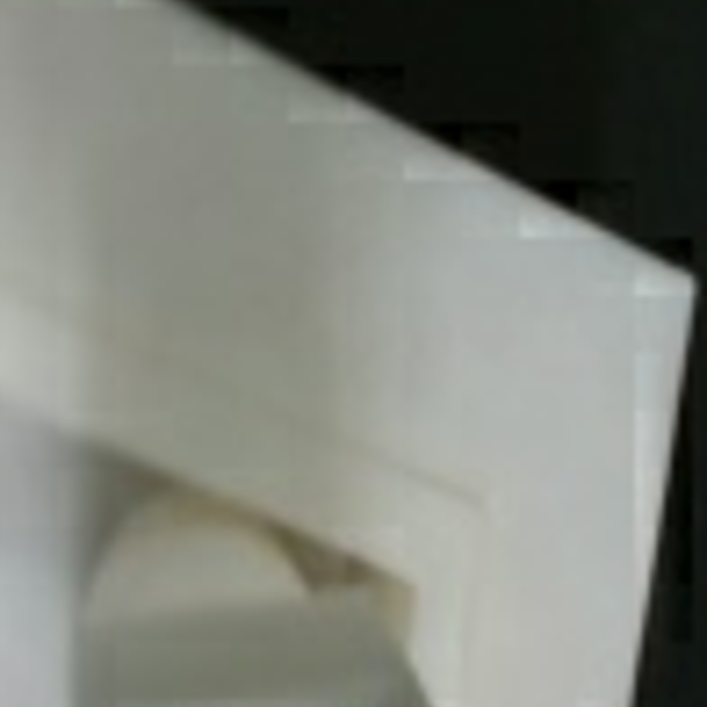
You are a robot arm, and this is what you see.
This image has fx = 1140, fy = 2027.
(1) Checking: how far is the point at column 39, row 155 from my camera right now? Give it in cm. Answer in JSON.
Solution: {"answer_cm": 11.7}
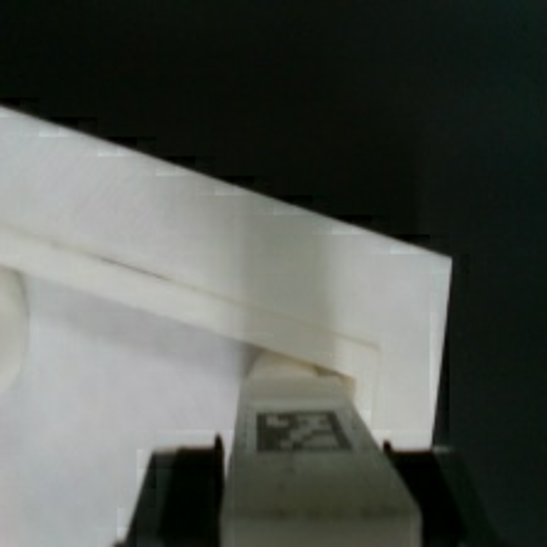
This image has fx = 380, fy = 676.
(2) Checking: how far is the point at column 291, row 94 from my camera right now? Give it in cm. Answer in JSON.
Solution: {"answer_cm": 14.5}
